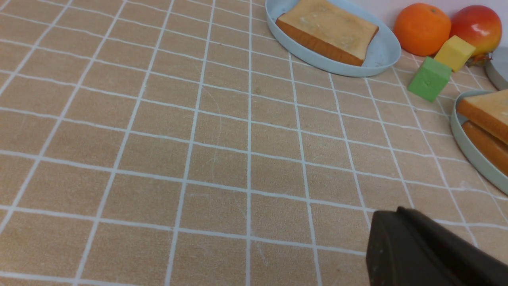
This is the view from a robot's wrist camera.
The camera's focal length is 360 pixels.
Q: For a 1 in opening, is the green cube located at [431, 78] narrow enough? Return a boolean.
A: False
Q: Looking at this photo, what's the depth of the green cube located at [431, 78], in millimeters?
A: 437
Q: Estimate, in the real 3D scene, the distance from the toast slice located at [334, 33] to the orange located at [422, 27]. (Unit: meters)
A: 0.140
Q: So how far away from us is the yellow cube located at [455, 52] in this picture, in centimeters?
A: 48.8
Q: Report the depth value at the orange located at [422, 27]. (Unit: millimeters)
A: 495
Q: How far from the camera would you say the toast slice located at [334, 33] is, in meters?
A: 0.450
